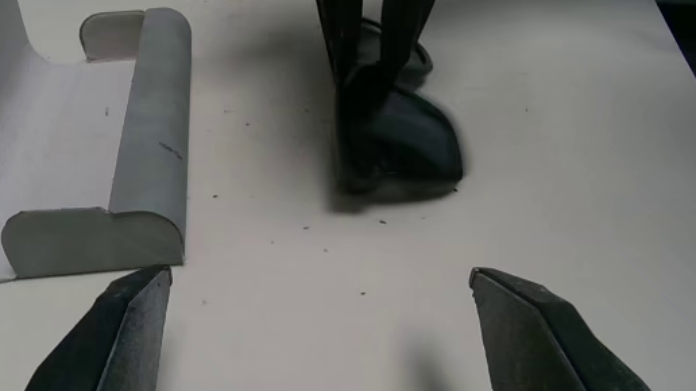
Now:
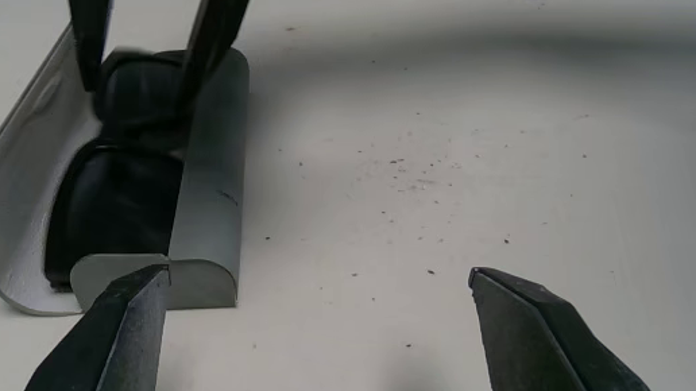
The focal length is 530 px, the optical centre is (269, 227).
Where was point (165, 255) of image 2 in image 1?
[106, 209]
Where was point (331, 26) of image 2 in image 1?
out of view
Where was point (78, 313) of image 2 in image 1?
[12, 280]
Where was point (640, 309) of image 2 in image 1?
[588, 248]
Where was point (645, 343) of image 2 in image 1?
[595, 278]
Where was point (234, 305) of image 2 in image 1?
[181, 262]
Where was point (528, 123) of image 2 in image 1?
[473, 80]
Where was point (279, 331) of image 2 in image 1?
[231, 286]
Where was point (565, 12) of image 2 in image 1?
out of view
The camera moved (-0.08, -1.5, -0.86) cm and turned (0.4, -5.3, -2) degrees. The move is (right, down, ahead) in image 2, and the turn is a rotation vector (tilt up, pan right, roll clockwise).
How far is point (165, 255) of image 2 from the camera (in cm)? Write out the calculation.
Same point in image 1: (106, 209)
Lens distortion: small
With the camera's turn undone = (106, 209) rotated by (-0.4, 5.3, 2) degrees = (159, 208)
Shift in y = 208 - 255 = -47 px
Pixels from centre = 208 - 227 = -19 px
Depth = (focal length * move down - pixels from centre * move ahead) / shift = (530 * (-1.5) - (-19) * (-0.86)) / (-47) = (-795 - 16.34) / (-47) = -811.34 / (-47) = 17.3 cm
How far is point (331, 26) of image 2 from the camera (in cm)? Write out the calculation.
Same point in image 1: out of view, so can't triangulate
Estimated depth ~ 34.2 cm
